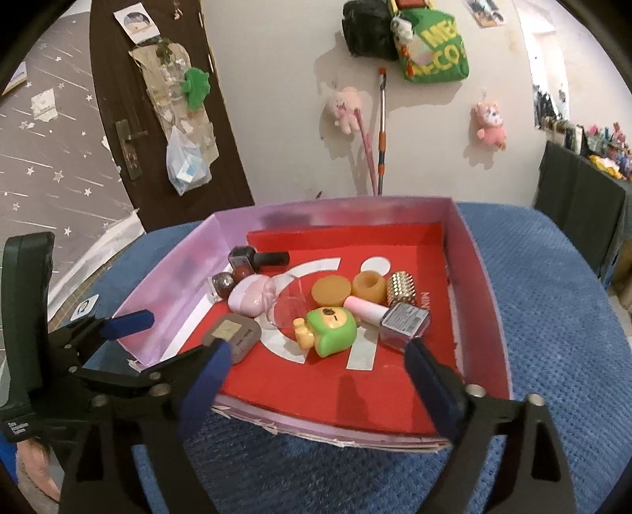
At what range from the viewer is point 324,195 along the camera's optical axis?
1410mm

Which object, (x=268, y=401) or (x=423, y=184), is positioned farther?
(x=423, y=184)

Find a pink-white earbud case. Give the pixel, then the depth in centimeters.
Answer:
(248, 297), 23.5 centimeters

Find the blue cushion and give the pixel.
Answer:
(553, 316)

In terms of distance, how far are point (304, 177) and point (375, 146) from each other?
1.516ft

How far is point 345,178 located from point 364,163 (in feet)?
0.49

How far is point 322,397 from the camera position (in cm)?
16.3

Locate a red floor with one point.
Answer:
[440,359]

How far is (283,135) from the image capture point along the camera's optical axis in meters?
1.21

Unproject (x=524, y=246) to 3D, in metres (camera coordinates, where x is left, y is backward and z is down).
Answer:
(-0.278, -0.235, -0.037)

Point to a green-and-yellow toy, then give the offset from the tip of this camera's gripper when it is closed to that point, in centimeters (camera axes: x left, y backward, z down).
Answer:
[330, 328], offset (-0.9, -4.6, 0.3)

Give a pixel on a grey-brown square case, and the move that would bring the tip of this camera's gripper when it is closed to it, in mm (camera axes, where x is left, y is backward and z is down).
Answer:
(233, 334), offset (75, -73, 17)

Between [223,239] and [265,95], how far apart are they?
1.18 metres

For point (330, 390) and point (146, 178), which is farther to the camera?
point (146, 178)

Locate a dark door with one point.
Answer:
(150, 118)

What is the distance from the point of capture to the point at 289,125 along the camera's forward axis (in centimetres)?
115.6

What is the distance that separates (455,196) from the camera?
3.811 feet

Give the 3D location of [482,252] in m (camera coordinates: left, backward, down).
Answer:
(-0.203, -0.246, -0.027)

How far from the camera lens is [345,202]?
0.27 metres

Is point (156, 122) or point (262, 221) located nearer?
point (262, 221)

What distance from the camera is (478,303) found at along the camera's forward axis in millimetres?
137

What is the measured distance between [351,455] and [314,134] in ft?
4.47

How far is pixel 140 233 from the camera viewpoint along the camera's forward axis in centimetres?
69.6
